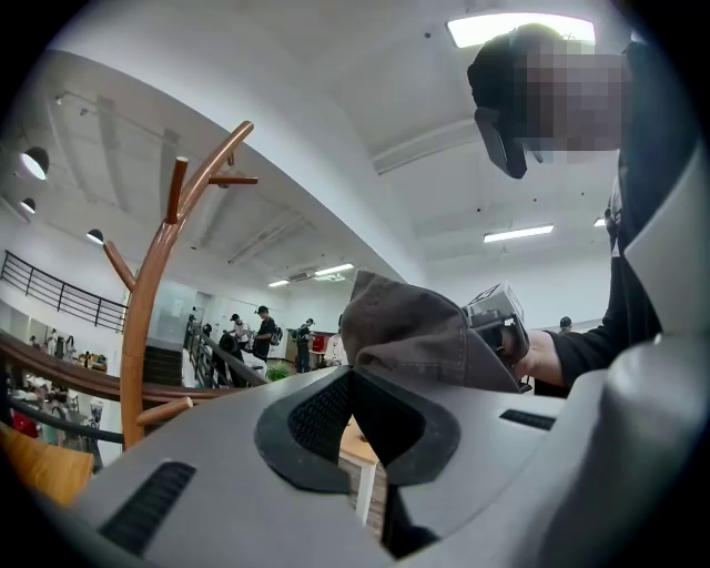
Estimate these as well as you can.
Quick sanity check: the spot at <355, 378> more than 5.6 centimetres out from the camera? Return a boolean. Answer: True
In this picture, how far from the camera is the spot at <323, 415>? Answer: 7.3 centimetres
Give me the depth of the spot at <396, 396>. Answer: 6.8 centimetres
Could you work out the distance between the spot at <334, 391> and the spot at <437, 306>? Answer: 7.9 centimetres
Guess how far the spot at <452, 317> is from the lens. Answer: 8.9 centimetres
